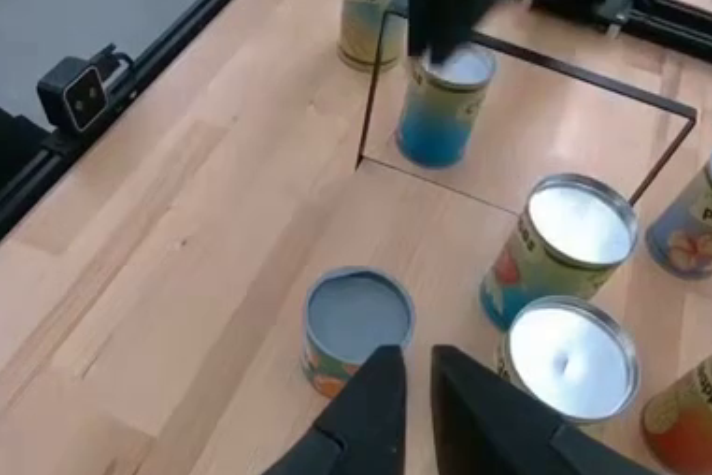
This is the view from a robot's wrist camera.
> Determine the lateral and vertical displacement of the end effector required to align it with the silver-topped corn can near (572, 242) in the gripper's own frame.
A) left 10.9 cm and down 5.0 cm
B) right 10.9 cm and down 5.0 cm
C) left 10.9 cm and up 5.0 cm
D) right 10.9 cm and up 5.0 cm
B
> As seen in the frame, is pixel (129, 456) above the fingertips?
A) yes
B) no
B
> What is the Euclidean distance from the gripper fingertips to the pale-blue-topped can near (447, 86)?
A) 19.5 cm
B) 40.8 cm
B
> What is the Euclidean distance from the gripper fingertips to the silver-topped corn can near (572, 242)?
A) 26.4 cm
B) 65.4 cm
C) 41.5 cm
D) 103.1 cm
A
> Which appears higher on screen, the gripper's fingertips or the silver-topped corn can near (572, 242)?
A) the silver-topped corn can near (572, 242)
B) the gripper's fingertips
A
